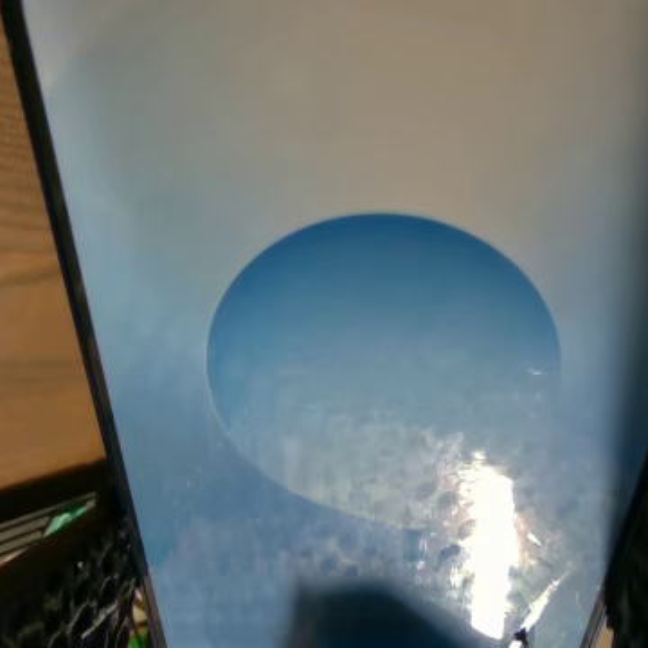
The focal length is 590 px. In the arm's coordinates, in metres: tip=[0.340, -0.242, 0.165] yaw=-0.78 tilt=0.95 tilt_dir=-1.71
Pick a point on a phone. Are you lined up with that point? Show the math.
Phone: at (400, 198)
Where the gripper would land if lowered vertically: (372, 531)
Error right in the picture: about 0.024 m
Error up in the picture: about 0.044 m
Picture right, in the arm's axes = (cos(yaw), sin(yaw)) = (cos(-0.78), sin(-0.78)) = (0.711, -0.703)
Picture up, in the arm's axes = (-sin(yaw), cos(yaw)) = (0.703, 0.711)
Move = error right * picture right + error up * picture up = 0.024 * (0.711, -0.703) + 0.044 * (0.703, 0.711) = (0.048, 0.014) m
New position = tip + move = (0.340, -0.242) + (0.048, 0.014) = (0.388, -0.228) m
Distance to move = sqrt(0.048^2 + 0.014^2) = 0.050 m
Lined up (within 0.02 m)? 0.050 >= 0.02, so no
